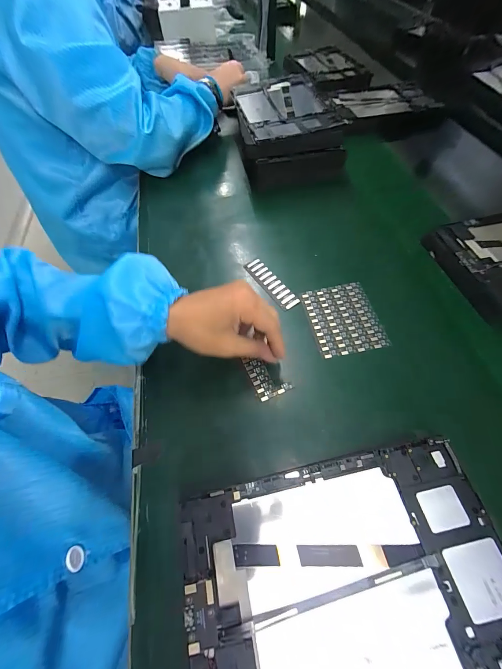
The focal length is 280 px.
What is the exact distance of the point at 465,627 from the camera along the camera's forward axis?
19.0 cm

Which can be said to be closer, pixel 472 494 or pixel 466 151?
pixel 472 494

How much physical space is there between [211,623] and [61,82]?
0.65 m

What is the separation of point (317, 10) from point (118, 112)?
1348 mm

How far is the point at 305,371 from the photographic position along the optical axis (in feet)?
1.04

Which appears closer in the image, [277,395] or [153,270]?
[153,270]

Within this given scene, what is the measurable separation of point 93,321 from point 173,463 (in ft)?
0.51

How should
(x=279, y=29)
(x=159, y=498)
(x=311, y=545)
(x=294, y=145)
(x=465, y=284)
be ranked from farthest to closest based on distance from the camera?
(x=279, y=29), (x=294, y=145), (x=465, y=284), (x=159, y=498), (x=311, y=545)

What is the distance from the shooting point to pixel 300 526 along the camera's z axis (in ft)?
0.74

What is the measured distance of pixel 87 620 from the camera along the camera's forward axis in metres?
0.26

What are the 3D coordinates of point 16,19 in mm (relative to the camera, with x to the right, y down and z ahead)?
(-302, -406, 362)

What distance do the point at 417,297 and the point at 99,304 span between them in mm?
433

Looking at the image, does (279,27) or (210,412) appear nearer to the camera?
(210,412)

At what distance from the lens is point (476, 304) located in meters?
0.36

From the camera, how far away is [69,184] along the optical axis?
1.807 ft

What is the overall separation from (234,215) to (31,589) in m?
0.48

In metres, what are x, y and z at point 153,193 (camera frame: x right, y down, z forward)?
(-0.182, -0.261, 0.522)

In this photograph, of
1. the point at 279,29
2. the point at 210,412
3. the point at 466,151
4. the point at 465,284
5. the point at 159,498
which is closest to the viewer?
the point at 159,498

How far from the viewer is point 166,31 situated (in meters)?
0.81

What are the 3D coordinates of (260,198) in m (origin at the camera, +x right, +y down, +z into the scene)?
(0.017, -0.229, 0.475)

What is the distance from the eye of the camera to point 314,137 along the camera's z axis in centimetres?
43.3

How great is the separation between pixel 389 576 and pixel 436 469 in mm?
90

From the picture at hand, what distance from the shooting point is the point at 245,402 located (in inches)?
12.04
